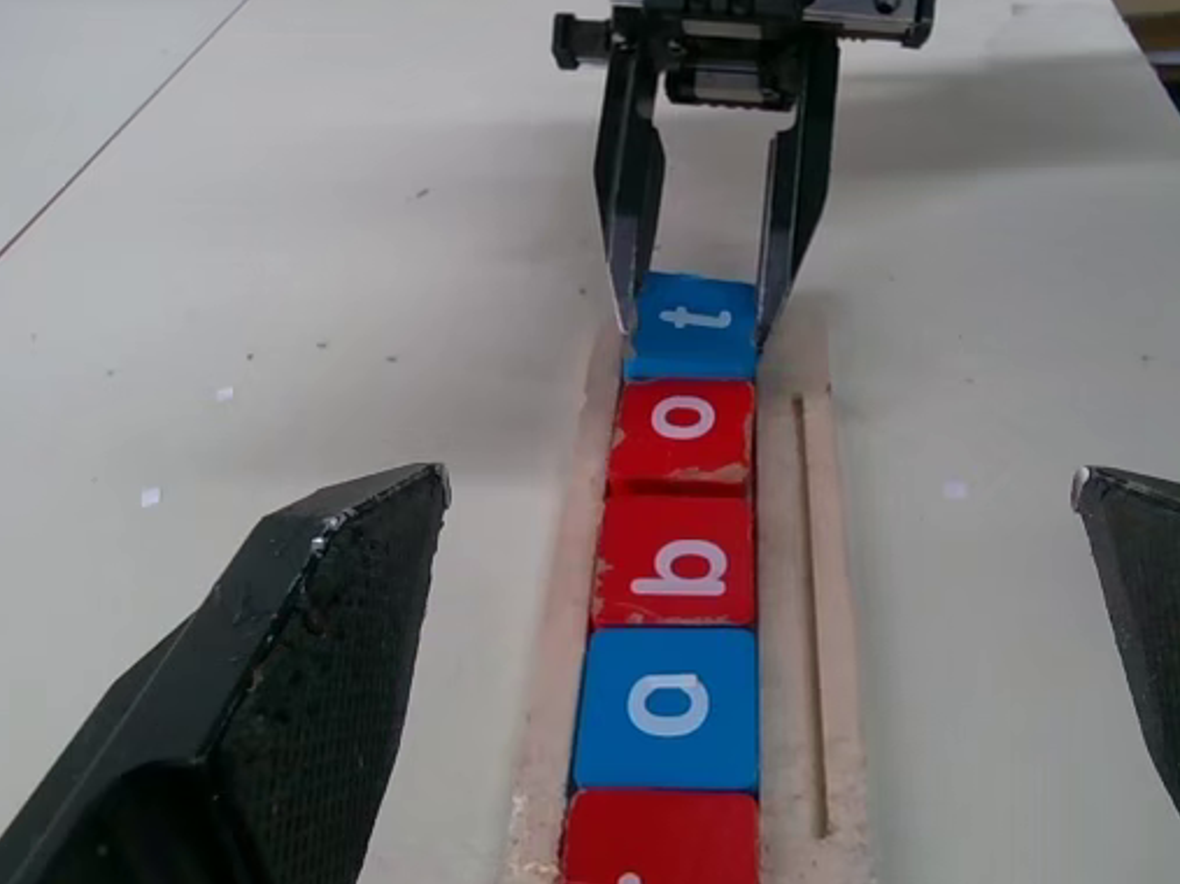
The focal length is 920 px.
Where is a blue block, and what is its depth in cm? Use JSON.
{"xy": [666, 719], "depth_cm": 15.8}
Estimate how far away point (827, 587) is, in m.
0.180
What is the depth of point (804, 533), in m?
0.190
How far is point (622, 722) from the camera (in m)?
0.158
